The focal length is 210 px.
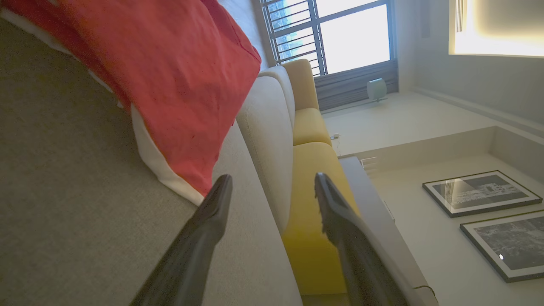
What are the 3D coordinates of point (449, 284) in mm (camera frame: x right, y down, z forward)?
(961, 666, 1078)

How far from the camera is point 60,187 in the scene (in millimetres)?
122

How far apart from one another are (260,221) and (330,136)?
2.33 meters

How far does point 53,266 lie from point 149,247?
2.59 inches

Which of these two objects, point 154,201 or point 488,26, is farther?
point 488,26

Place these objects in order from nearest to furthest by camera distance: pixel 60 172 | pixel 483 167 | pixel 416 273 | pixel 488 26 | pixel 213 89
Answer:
pixel 60 172 → pixel 213 89 → pixel 416 273 → pixel 483 167 → pixel 488 26

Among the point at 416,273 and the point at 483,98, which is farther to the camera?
the point at 483,98

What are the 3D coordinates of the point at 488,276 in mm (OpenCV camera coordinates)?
(1164, 618, 1048)

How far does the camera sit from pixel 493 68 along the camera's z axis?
1.96m

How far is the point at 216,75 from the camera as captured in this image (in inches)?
7.14

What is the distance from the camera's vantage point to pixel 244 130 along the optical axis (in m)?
0.65

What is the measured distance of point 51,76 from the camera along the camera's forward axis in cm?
12.7

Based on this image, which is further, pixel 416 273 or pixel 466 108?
pixel 466 108

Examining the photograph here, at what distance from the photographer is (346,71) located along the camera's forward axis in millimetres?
3538

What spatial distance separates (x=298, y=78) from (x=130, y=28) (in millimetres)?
2926

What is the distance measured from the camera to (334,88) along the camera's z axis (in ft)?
11.99

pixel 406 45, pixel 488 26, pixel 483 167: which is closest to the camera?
pixel 483 167

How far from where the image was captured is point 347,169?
1893mm

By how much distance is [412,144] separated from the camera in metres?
1.99

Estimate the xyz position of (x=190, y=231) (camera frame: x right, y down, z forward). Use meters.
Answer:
(-0.029, 0.025, 0.074)

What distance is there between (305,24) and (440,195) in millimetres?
3299

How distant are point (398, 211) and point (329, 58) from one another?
3.01 meters

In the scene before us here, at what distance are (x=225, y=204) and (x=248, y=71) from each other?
19.3 centimetres
